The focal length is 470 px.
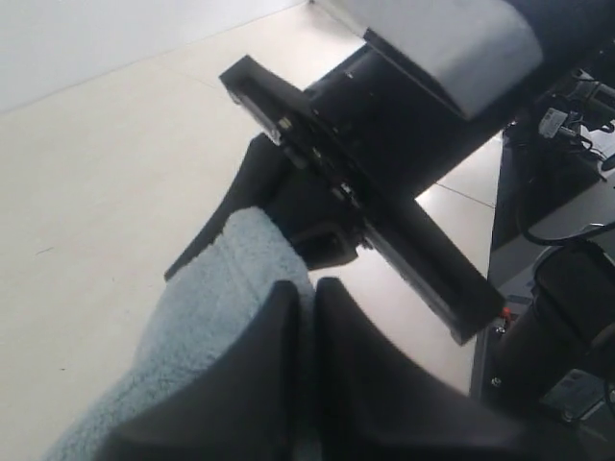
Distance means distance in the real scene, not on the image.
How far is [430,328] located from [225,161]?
366 millimetres

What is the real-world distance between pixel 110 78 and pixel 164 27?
0.529 feet

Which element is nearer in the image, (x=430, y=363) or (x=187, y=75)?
(x=430, y=363)

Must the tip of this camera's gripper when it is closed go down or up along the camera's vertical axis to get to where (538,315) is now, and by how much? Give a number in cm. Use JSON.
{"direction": "down", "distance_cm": 6.2}

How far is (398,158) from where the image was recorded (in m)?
0.178

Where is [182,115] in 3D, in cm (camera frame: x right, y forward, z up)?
(-20.0, 76.7, 15.1)

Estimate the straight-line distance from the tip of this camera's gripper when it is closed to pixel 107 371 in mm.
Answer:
354

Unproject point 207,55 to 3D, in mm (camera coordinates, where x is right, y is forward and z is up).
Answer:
(-202, 977, 317)

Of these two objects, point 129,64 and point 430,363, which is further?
point 129,64

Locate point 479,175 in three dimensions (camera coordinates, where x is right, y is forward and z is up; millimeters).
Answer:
(303, 831, 59)

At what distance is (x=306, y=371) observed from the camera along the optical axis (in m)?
0.106

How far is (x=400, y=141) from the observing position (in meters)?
0.178

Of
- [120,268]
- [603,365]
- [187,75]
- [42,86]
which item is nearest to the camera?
[603,365]

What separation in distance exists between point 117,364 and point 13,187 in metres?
0.270

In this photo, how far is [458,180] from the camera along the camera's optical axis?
2.629ft

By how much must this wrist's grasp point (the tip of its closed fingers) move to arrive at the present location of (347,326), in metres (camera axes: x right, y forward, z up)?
(0.006, -0.030, 0.010)

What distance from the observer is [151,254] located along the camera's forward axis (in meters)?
0.523

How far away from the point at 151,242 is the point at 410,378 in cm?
50.3

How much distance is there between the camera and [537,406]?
18.25 inches

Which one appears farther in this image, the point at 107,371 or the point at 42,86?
the point at 42,86

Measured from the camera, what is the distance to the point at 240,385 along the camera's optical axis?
6.8cm

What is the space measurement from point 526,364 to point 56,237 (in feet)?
1.602

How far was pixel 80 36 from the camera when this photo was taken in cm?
72.5

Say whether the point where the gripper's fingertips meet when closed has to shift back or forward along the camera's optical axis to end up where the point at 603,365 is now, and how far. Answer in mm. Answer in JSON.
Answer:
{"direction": "forward", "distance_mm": 277}

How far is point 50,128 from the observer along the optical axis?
25.88 inches

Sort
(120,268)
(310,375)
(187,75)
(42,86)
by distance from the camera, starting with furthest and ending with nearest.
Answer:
1. (187,75)
2. (42,86)
3. (120,268)
4. (310,375)
